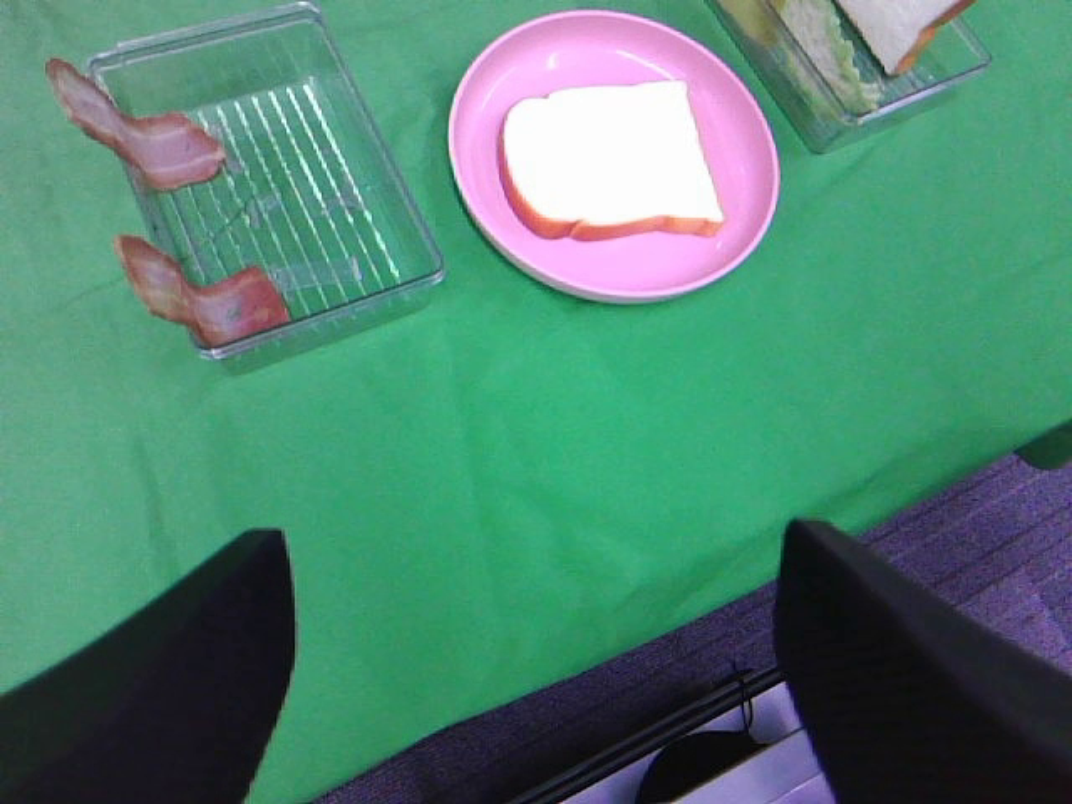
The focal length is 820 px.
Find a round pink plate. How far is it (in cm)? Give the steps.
Position in the image: (572, 49)
Opposite edges: (451, 156), (776, 156)
Span in pixels = 776 - 451 = 325 px
Real span ≈ 20.7 cm
Depth = focal length · real span / span in pixels = 820 · 20.7 / 325 = 52.2 cm
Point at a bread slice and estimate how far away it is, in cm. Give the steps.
Position in the image: (600, 163)
Opposite edges: (499, 165), (703, 157)
Span in pixels = √((703 - 499)² + (165 - 157)²) = 204 px
Real span ≈ 13.1 cm
Depth = focal length · real span / span in pixels = 820 · 13.1 / 204 = 52.7 cm
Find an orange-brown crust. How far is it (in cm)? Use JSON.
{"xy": [545, 226], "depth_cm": 49.8}
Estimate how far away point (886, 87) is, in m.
0.606
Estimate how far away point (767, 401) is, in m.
0.501
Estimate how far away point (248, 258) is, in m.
0.473
